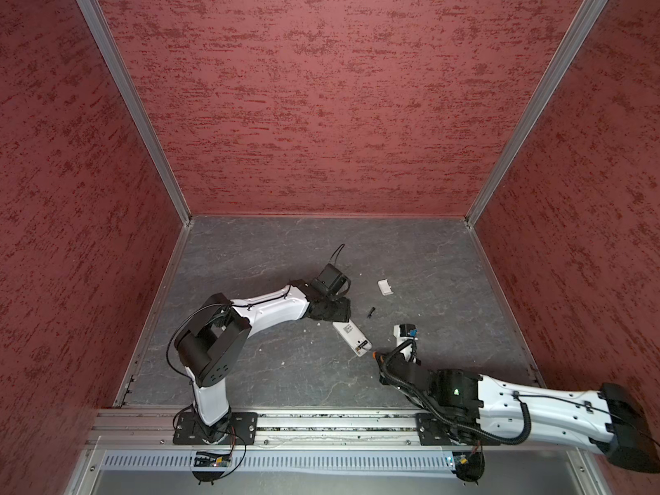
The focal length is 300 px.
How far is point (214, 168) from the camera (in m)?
1.096
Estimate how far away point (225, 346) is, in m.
0.469
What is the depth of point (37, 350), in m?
0.602
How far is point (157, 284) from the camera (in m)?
1.068
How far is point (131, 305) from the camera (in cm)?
91.4
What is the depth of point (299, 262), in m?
1.097
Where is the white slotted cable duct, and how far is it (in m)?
(439, 459), 0.719 m
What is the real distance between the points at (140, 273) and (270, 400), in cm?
56.8
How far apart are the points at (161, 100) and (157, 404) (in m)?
0.872
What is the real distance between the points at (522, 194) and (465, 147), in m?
0.241
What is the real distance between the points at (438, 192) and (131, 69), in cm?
109.7
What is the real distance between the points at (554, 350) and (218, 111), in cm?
121.1
